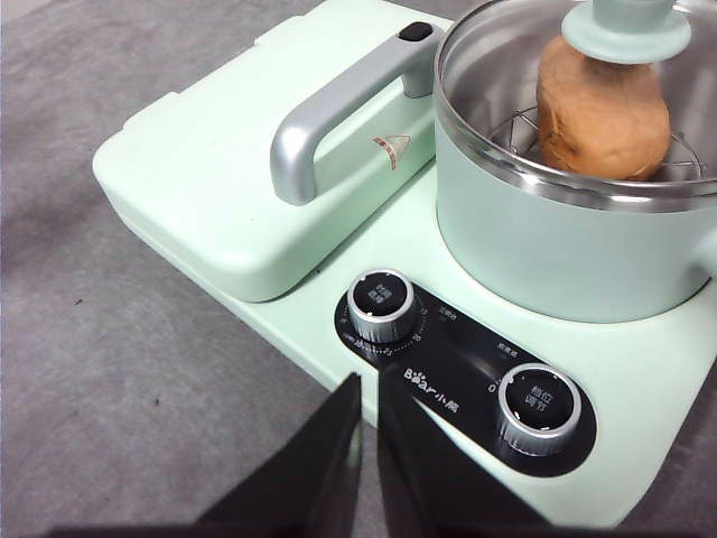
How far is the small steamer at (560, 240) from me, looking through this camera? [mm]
207
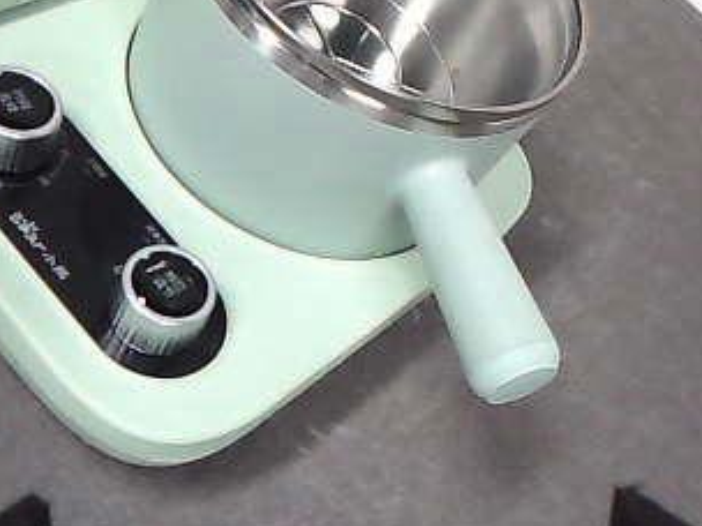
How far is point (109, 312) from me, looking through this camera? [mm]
347
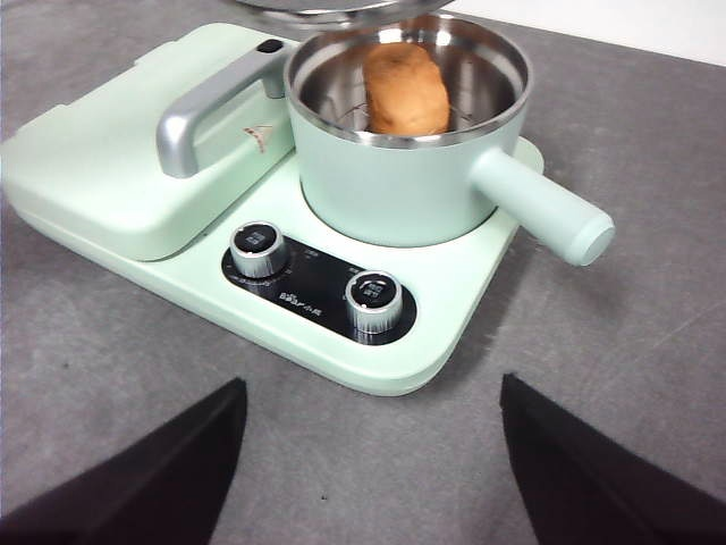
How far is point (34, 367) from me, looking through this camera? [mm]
346
